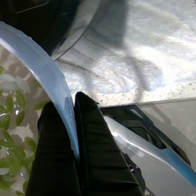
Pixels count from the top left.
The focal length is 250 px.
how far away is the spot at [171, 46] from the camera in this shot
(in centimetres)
Approx. 32.7 cm.

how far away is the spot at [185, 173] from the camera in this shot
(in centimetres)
Approx. 117.1 cm.

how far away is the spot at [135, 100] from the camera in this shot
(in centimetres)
Approx. 36.9 cm.

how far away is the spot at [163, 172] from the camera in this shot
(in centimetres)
Approx. 114.6 cm.

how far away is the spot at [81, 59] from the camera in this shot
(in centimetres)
Approx. 34.2 cm.

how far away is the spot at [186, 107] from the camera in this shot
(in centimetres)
Approx. 134.0 cm.

